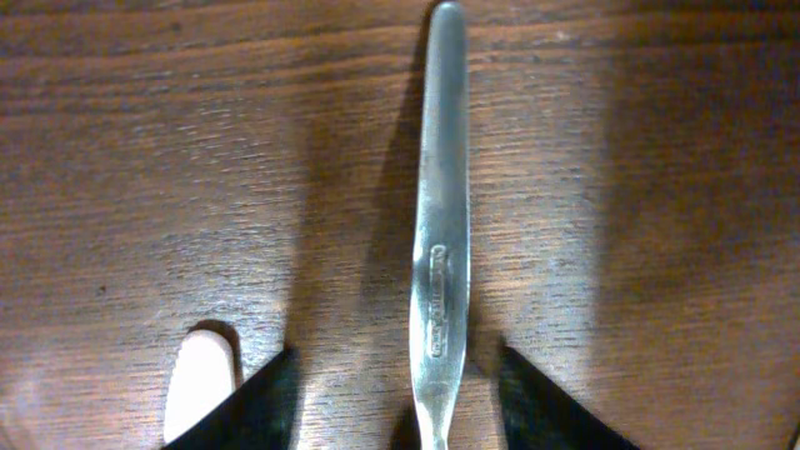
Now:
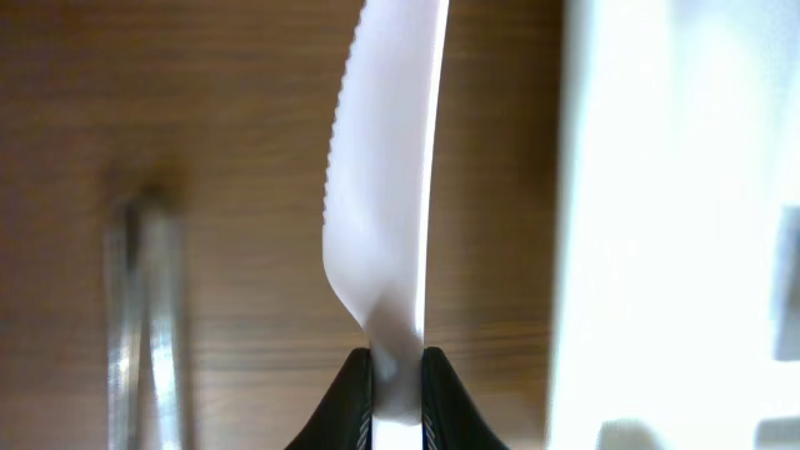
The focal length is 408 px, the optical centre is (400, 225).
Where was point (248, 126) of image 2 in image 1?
[52, 259]
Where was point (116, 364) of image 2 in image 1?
out of view
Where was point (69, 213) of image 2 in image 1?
out of view
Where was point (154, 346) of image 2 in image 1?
out of view
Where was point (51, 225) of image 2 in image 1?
out of view
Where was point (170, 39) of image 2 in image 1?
out of view
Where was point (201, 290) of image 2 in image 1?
out of view
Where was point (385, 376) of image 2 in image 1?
moved
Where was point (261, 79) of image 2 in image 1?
[38, 155]
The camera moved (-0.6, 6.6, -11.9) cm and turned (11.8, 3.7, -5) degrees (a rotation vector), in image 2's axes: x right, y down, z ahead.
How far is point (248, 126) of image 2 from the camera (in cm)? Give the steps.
Match in image 1: (52, 259)
Lens distortion: small
With the camera's turn undone = (52, 259) rotated by (-11.8, -3.7, 5) degrees = (-15, 316)
Shift in x = -15 - 248 = -263 px
Pixels from centre = -15 - 400 = -415 px
Depth = (focal length * move right - pixels from centre * move ahead) / shift = (408 * (-0.6) - (-415) * (-11.9)) / (-263) = (-244.8 - 4938.5) / (-263) = -5183.3 / (-263) = 19.7 cm
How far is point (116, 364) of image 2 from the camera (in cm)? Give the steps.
Match in image 1: out of view, so can't triangulate
Depth: about 22.6 cm
